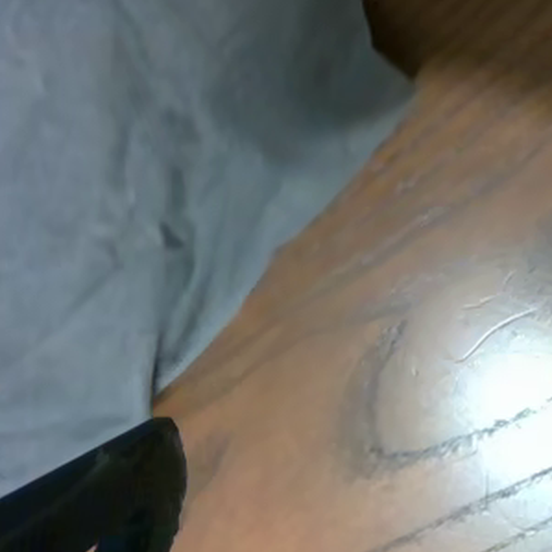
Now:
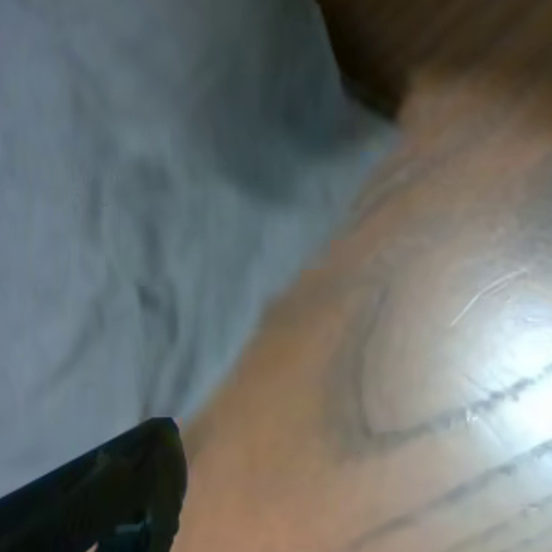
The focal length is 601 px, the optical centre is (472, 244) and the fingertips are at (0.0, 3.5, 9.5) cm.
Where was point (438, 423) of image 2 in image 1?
[445, 447]
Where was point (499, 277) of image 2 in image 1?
[509, 315]
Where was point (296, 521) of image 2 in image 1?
[304, 535]
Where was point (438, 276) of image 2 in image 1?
[452, 310]
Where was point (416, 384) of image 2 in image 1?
[426, 409]
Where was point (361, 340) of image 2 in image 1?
[377, 366]
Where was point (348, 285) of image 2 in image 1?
[368, 316]
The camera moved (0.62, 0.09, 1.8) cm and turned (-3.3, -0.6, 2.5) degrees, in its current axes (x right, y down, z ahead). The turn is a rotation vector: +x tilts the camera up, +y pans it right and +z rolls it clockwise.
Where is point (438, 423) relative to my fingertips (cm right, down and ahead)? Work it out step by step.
In image 1: (445, 447)
Lens distortion: small
Without the rotation = (445, 447) rotated by (3.3, 0.6, -2.5) degrees = (460, 410)
Parallax in x = 460 - 438 = 22 px
Pixels from centre = 460 - 472 = -12 px
Depth = (focal length * move right - pixels from centre * move ahead) / parallax = (601 * 0.62 - (-12) * 1.8) / 22 = (372.62 - (-21.6)) / 22 = 394.22 / 22 = 17.9 cm
Right of the camera = (x - centre x) * depth / focal length = (438 - 472) * 17.9 / 601 = -1.0 cm
Down from the camera = (y - centre y) * depth / focal length = (423 - 244) * 17.9 / 601 = 5.3 cm
Offset = (right, down, depth) - fingertips = (-1.0, 5.3, 17.9) - (0.0, 3.5, 9.5) = (-1.0, 1.8, 8.4) cm
Between the fingers? no
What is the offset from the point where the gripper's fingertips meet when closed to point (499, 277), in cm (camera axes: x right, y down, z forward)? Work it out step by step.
In image 1: (509, 315)
Lens distortion: small
Without the rotation = (509, 315) rotated by (3.3, 0.6, -2.5) degrees = (517, 278)
Parallax in x = 517 - 499 = 18 px
Pixels from centre = 517 - 472 = 45 px
Depth = (focal length * move right - pixels from centre * move ahead) / parallax = (601 * 0.62 - 45 * 1.8) / 18 = (372.62 - 81) / 18 = 291.62 / 18 = 16.2 cm
Right of the camera = (x - centre x) * depth / focal length = (499 - 472) * 16.2 / 601 = 0.7 cm
Down from the camera = (y - centre y) * depth / focal length = (277 - 244) * 16.2 / 601 = 0.9 cm
Offset = (right, down, depth) - fingertips = (0.7, 0.9, 16.2) - (0.0, 3.5, 9.5) = (0.7, -2.6, 6.7) cm
Between the fingers? no
